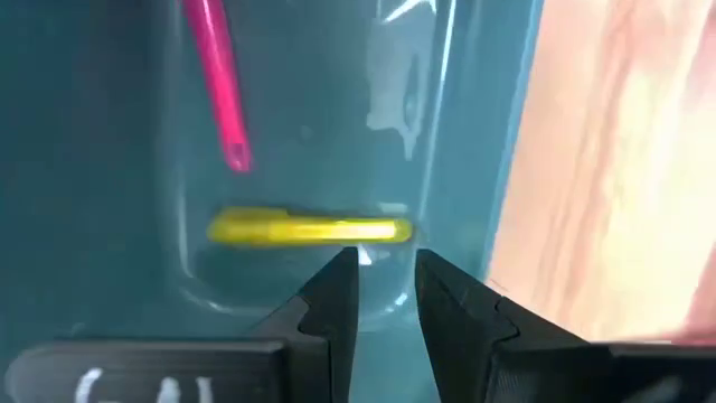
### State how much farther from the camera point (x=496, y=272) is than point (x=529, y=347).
12.5 cm

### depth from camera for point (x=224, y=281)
16.7 cm

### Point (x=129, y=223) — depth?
13.7 cm

